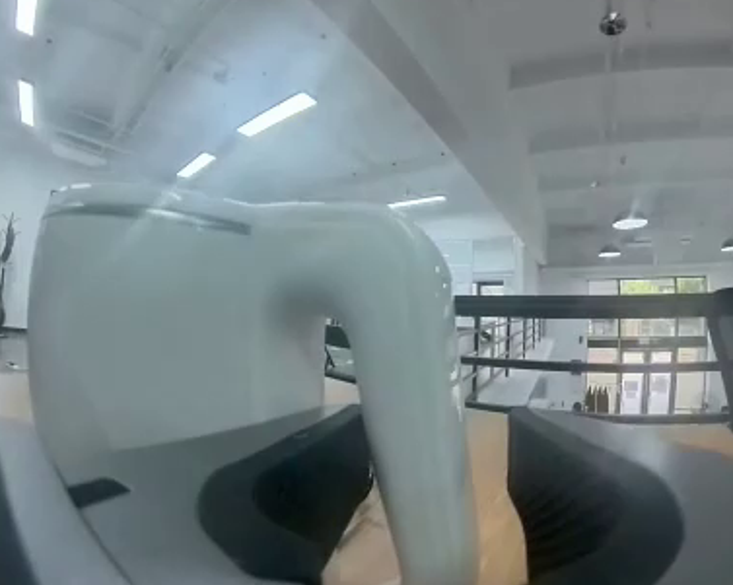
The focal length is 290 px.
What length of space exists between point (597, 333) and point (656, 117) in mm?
4537

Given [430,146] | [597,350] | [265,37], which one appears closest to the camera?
[265,37]

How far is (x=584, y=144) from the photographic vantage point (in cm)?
313.7

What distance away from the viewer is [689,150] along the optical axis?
2306mm

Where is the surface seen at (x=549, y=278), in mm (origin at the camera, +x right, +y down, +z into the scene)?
(3868, -227, 5412)

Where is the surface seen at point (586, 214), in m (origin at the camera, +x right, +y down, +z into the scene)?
(4.430, -1.549, 4.696)

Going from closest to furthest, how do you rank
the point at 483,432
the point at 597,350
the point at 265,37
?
1. the point at 483,432
2. the point at 265,37
3. the point at 597,350

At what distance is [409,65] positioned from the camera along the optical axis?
1.20 m

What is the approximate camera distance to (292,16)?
2.19m

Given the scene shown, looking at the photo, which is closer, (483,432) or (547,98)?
(483,432)

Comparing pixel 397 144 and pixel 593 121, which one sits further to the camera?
pixel 397 144

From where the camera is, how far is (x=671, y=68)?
1.42 meters

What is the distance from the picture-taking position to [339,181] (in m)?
6.06

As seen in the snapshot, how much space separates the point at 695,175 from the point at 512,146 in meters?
3.73

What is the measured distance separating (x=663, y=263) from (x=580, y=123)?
360.9 cm

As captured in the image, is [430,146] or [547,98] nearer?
[547,98]

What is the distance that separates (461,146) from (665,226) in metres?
5.31

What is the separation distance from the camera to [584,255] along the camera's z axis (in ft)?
16.04

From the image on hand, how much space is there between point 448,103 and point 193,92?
382.7cm

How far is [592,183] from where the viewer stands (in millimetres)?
3885

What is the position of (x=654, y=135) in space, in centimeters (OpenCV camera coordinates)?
(388.0, -216.6, 240.3)

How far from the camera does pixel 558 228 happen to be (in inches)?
203.62

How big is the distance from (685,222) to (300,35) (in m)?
7.03
